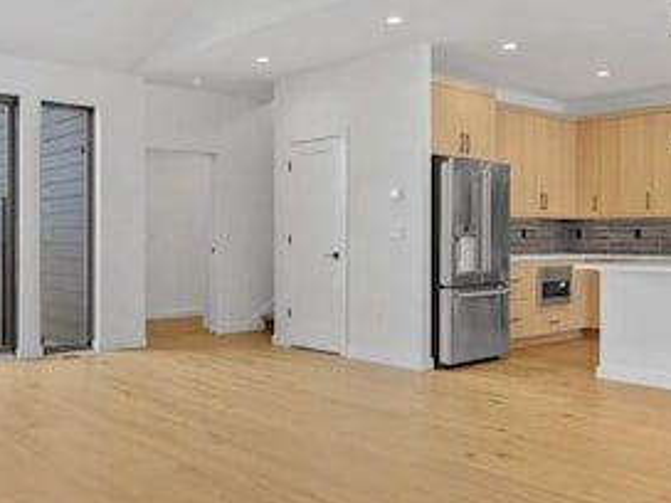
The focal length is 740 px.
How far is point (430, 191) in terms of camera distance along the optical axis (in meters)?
6.31

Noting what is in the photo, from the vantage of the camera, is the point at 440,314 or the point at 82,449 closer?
the point at 82,449

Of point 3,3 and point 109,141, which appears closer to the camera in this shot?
point 3,3

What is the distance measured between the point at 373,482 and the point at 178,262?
22.1ft

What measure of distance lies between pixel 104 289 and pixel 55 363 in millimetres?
950

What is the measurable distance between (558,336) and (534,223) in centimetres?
145

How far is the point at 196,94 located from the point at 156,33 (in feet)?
5.46

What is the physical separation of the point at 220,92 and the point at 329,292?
2.91 meters

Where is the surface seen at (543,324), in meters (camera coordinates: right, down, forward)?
(2.15, 0.75, 7.72)

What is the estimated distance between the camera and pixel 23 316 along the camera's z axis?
6.66 meters

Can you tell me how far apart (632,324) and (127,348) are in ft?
15.1

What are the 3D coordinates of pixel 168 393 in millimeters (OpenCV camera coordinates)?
(-1180, 997, 5261)

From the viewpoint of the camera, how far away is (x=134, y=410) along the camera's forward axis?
4.74 m

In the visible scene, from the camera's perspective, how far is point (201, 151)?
27.9 feet

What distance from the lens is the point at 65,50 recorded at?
21.9 ft

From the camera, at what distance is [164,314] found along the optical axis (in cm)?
953

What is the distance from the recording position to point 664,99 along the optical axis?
26.9ft

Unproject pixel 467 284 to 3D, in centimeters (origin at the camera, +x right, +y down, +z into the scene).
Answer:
(114, 28, 646)

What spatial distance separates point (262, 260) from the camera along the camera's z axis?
9134mm

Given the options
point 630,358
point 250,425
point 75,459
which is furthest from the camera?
point 630,358

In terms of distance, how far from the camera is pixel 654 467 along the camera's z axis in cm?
362

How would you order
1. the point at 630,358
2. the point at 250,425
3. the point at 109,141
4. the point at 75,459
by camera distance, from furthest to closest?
the point at 109,141, the point at 630,358, the point at 250,425, the point at 75,459

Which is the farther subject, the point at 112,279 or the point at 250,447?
the point at 112,279
